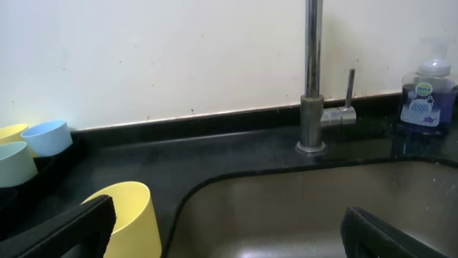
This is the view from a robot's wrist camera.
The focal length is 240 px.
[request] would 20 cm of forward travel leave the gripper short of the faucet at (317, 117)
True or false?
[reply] true
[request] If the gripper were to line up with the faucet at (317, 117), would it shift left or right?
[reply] right
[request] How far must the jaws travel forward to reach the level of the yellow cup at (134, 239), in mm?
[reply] 69 mm
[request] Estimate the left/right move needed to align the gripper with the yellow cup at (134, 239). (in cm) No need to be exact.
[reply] 9 cm left
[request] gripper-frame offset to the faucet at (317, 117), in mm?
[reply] 143 mm right, 88 mm down, 286 mm forward
